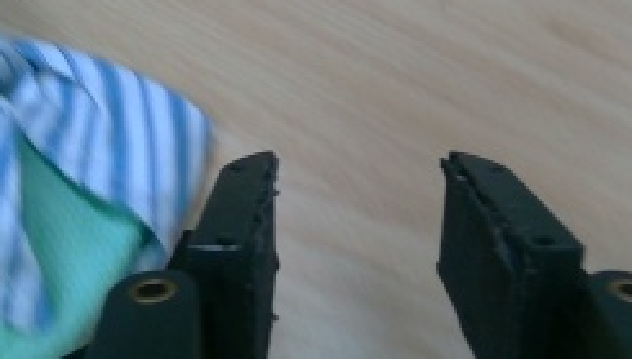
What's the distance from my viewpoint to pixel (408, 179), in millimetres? 152 millimetres
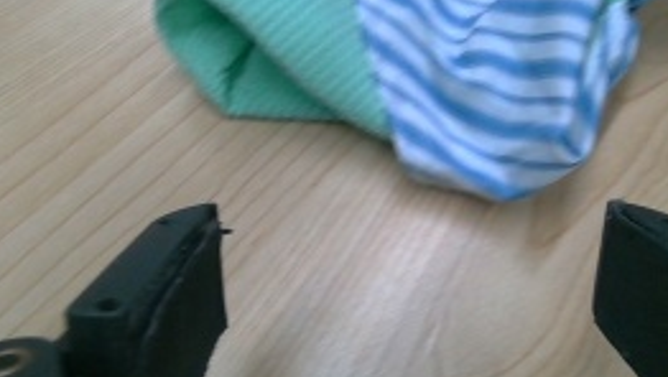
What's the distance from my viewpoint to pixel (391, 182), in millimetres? 146 millimetres
